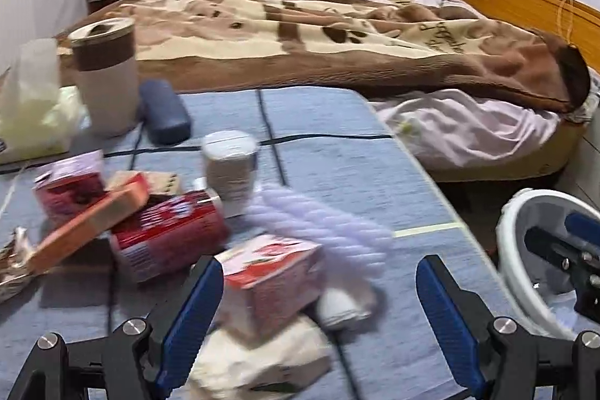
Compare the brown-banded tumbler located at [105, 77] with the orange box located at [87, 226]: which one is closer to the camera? the orange box
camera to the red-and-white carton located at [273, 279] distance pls 0.171 meters
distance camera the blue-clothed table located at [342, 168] 0.348 meters
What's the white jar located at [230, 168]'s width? 0.044 meters
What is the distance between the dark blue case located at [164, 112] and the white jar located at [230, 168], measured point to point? 0.171 meters
